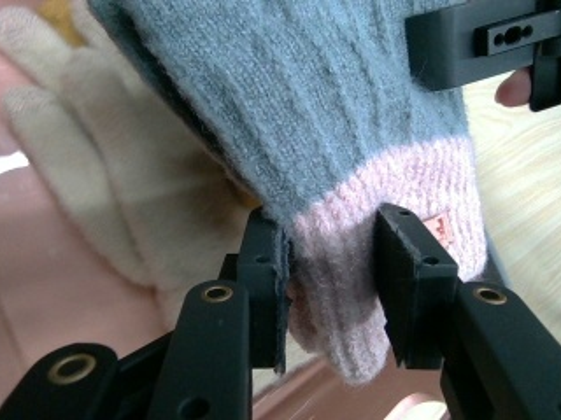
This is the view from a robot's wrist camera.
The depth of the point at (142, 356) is 2.5 inches.
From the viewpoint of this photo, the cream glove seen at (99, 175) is 6.7 inches away.
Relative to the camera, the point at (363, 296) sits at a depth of 3.6 inches.
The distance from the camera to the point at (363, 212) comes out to 3.5 inches.
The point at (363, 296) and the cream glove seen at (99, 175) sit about 5.2 inches from each other.
